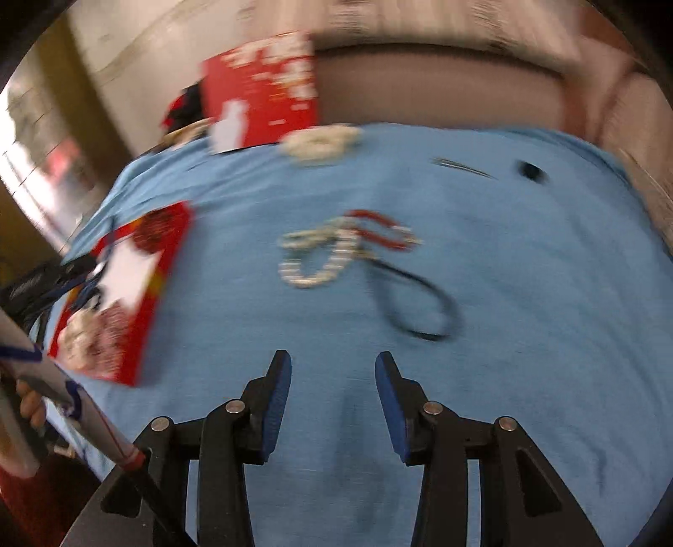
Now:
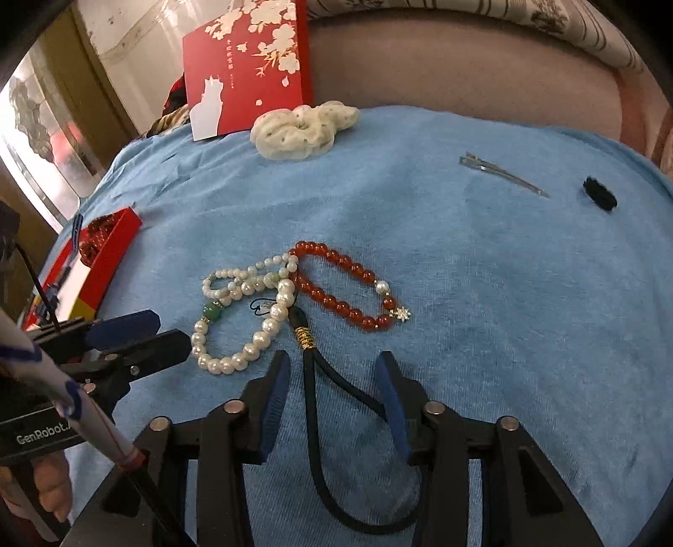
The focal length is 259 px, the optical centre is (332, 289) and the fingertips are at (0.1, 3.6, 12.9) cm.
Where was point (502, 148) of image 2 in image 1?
[463, 149]
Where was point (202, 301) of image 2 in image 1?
[280, 254]
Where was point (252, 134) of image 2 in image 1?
[282, 147]
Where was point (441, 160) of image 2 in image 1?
[421, 162]
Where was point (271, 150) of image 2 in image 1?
[301, 158]
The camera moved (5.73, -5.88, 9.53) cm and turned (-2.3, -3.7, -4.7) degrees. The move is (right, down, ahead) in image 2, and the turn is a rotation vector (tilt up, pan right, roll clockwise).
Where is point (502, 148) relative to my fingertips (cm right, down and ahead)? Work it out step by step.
In image 1: (463, 149)
Lens distortion: too large to triangulate
Estimated depth ~ 20.0 cm
Right of the camera ~ 18.2 cm
Down from the camera ~ -15.1 cm
From the fingertips = (right, down, depth) - fingertips = (18.2, -15.1, 20.0) - (0.1, 3.6, 12.9) = (18.1, -18.7, 7.1) cm
Between the fingers? no
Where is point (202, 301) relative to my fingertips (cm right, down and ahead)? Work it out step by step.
In image 1: (280, 254)
Lens distortion: too large to triangulate
Estimated depth ~ 16.3 cm
Right of the camera ~ -9.0 cm
Down from the camera ~ 0.8 cm
From the fingertips = (right, down, depth) - fingertips = (-9.0, 0.8, 16.3) - (0.1, 3.6, 12.9) = (-9.1, -2.8, 3.4) cm
Between the fingers? no
